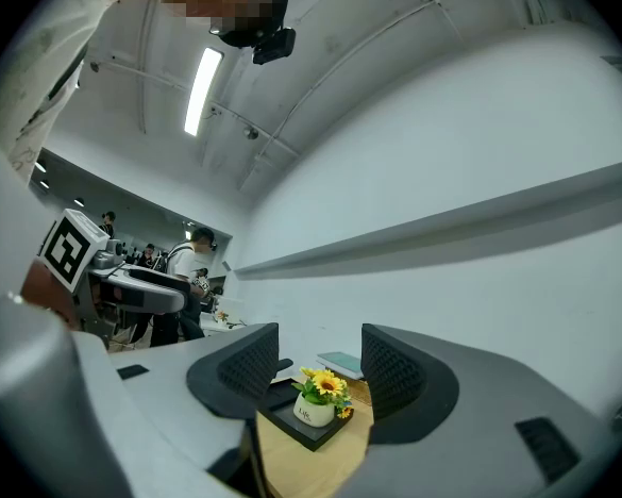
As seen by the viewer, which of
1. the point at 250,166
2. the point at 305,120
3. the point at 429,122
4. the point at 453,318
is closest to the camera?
the point at 453,318

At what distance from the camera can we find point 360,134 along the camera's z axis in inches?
41.09

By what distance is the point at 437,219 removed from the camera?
0.518m

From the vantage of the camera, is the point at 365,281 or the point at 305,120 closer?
the point at 365,281

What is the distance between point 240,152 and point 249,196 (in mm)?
1005

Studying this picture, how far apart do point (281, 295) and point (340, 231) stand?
91.5cm

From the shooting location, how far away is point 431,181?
53.5cm

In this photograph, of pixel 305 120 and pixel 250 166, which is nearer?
pixel 305 120

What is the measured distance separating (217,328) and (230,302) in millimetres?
323

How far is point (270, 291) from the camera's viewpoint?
5.492ft

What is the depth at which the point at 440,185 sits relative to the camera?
0.497 meters

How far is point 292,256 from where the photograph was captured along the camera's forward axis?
1.322 metres

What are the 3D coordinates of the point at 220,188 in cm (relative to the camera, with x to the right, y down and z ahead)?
(-180.6, -117.4, 285.3)

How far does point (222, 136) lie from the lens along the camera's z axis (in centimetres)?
199.4

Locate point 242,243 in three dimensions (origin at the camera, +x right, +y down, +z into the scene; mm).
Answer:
(-1257, -102, 2857)

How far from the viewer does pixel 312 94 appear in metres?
1.298

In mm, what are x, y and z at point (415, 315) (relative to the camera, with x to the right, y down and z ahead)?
(439, 288, 583)

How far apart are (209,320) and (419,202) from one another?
191.7cm

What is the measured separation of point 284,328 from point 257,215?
76.21 inches

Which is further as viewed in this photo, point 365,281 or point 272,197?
point 272,197

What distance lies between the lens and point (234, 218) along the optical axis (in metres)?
2.967

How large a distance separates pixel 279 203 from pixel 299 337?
148.9cm

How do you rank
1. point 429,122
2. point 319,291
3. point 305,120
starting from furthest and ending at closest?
1. point 305,120
2. point 319,291
3. point 429,122
